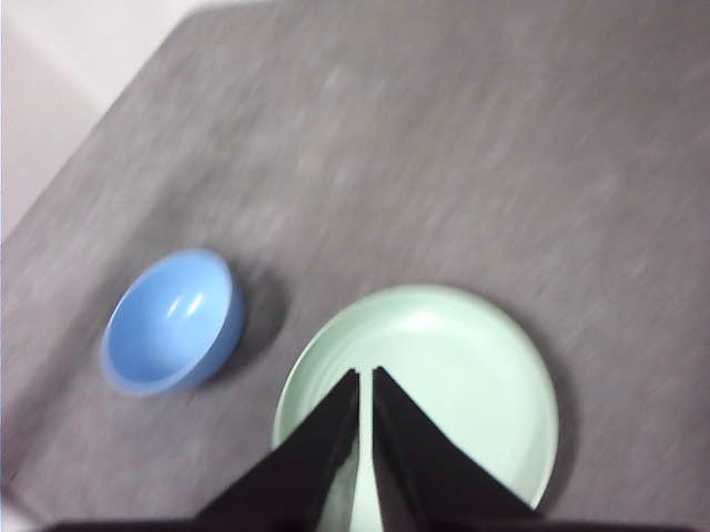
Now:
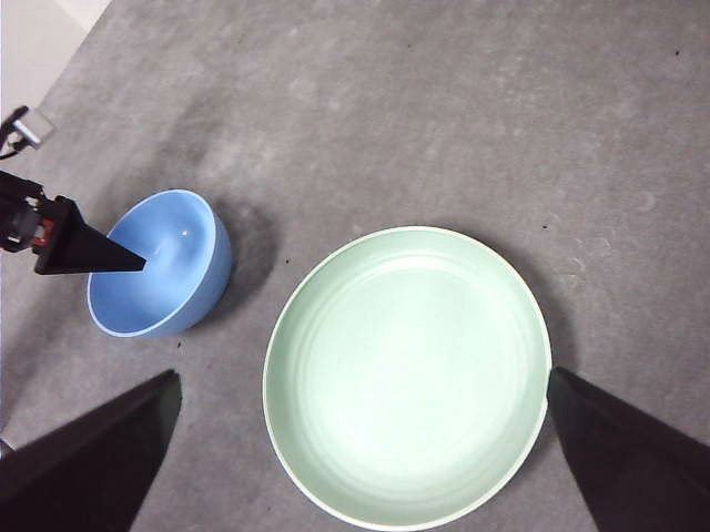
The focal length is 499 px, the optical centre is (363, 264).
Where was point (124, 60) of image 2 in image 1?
[142, 134]
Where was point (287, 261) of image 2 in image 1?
[297, 320]
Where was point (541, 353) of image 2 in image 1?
[545, 406]
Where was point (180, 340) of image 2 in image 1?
[189, 397]
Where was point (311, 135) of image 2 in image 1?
[320, 205]
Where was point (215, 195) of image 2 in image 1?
[227, 259]
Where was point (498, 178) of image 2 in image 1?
[496, 246]
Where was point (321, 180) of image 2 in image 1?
[329, 245]
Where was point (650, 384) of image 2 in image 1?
[647, 436]
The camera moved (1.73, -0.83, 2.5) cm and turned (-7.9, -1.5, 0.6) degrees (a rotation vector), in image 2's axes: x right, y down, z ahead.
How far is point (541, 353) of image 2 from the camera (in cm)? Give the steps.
Same point in image 1: (545, 406)
Lens distortion: small
Corrected for the turn = (545, 406) rotated by (7.9, 1.5, -0.6) degrees = (556, 333)
Disparity in y = 333 - 353 = -20 px
Pixels from centre = 333 - 264 = 69 px
Depth = (focal length * move down - pixels from centre * move ahead) / disparity = (499 * (-0.83) - 69 * 2.5) / (-20) = (-414.17 - 172.5) / (-20) = -586.67 / (-20) = 29.3 cm
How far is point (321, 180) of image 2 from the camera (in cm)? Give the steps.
Same point in image 1: (329, 245)
Lens distortion: small
Corrected for the turn = (329, 245) rotated by (7.9, 1.5, -0.6) degrees = (341, 176)
Disparity in x = 341 - 321 = 20 px
Pixels from centre = 341 - 363 = -22 px
Depth = (focal length * move right - pixels from centre * move ahead) / disparity = (499 * 1.73 - (-22) * 2.5) / 20 = (863.27 - (-55)) / 20 = 918.27 / 20 = 45.9 cm
